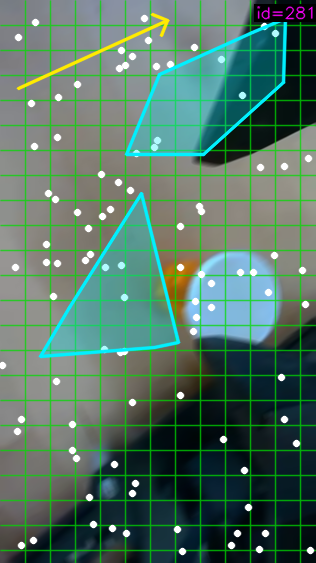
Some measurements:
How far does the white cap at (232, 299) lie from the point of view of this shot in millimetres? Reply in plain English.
Maybe 127 millimeters.
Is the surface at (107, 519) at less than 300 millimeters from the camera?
yep
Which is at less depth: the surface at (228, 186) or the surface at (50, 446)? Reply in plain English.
The surface at (50, 446) is closer to the camera.
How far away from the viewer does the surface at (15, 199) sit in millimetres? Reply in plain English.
The surface at (15, 199) sits about 154 millimeters away.
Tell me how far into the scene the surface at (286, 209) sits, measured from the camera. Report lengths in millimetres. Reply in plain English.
The surface at (286, 209) sits about 217 millimeters away.
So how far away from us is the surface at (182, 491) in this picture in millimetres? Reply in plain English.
About 161 millimeters from the camera.
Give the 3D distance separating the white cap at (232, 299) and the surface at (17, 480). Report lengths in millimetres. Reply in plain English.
The distance is about 161 millimeters.
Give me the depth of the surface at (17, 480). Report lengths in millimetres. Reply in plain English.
Close to 162 millimeters.
